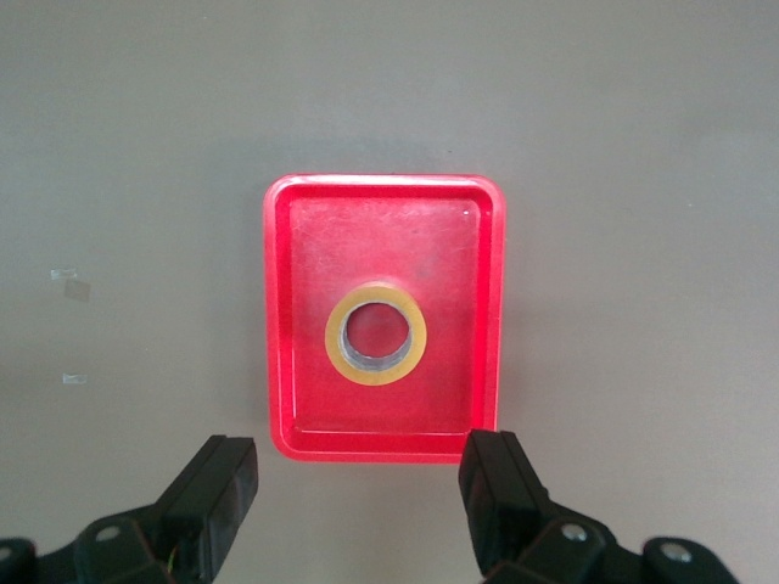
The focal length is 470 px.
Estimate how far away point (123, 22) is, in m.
0.523
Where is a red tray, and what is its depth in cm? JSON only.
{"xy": [385, 264], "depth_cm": 55.3}
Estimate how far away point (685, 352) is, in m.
0.558
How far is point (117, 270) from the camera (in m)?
0.562
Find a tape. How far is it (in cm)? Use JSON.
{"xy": [363, 370], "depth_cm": 52.4}
